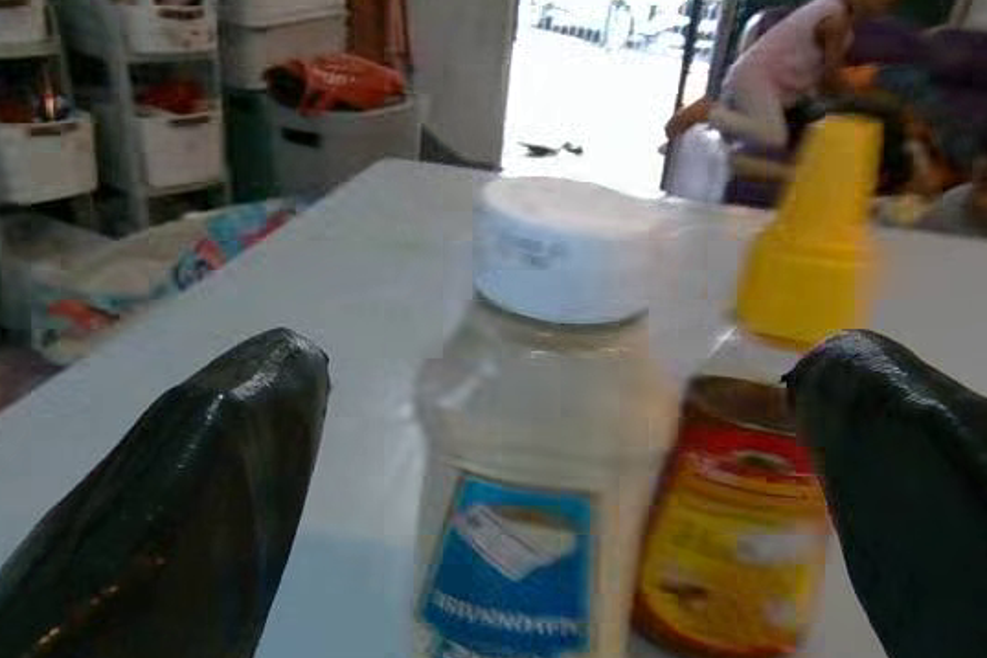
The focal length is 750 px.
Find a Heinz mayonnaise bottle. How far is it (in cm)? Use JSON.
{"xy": [548, 407], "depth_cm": 16.9}
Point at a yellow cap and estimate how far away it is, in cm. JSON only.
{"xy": [805, 272], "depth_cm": 19.2}
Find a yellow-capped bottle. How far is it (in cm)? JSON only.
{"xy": [736, 532], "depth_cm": 20.2}
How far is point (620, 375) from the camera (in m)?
0.169
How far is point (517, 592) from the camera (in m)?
0.180
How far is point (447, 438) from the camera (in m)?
0.177
